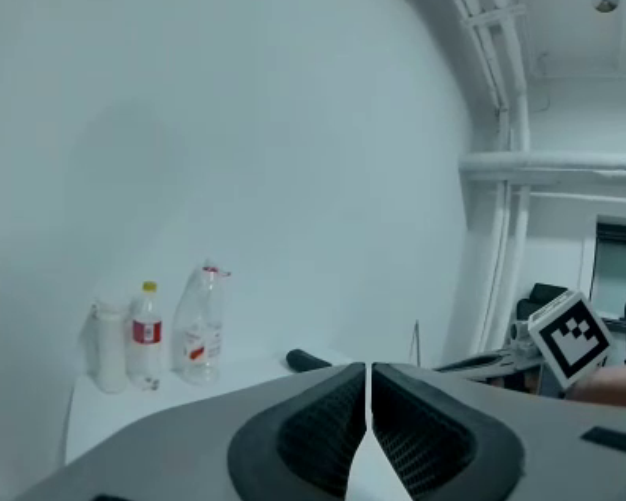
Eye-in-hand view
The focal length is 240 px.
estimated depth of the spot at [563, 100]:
1.18 metres.
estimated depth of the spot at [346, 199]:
0.94 metres.
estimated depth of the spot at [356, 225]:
1.00 metres.
